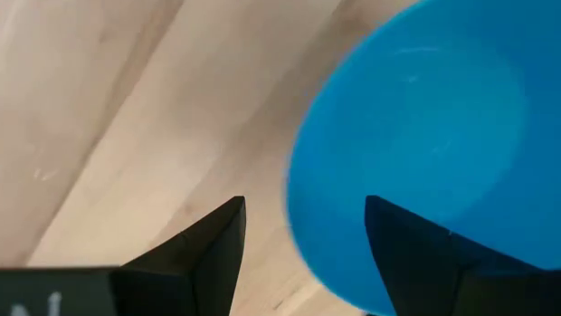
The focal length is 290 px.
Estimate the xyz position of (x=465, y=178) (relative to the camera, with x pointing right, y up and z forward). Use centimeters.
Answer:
(8.6, -1.0, 13.5)

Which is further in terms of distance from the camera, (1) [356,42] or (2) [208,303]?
(1) [356,42]

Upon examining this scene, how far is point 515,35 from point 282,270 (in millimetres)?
145

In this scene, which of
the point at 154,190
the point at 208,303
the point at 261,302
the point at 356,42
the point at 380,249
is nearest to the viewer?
the point at 208,303

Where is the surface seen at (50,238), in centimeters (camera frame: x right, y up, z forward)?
(-11.7, -4.1, 14.7)

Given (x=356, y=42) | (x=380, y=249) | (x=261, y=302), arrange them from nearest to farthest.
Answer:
(x=380, y=249) → (x=356, y=42) → (x=261, y=302)

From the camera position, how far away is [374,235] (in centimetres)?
9.8

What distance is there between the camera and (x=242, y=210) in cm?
9.8

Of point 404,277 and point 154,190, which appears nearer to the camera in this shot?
point 404,277

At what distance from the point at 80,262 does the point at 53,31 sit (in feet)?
0.373

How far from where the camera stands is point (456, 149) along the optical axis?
131 mm

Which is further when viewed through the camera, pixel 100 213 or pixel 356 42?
pixel 100 213

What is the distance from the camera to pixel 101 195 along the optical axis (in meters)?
0.138

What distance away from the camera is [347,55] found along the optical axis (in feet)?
0.381

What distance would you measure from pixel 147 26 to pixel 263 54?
4.5cm

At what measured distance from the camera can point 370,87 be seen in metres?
0.118

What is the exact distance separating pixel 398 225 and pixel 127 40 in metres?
0.116

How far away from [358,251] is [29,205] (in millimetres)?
156

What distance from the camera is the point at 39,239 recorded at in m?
0.147

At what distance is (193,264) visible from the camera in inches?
2.37

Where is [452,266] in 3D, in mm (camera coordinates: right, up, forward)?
(36, -23, 61)

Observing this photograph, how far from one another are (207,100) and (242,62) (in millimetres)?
21

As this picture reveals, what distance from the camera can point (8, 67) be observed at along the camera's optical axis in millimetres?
115
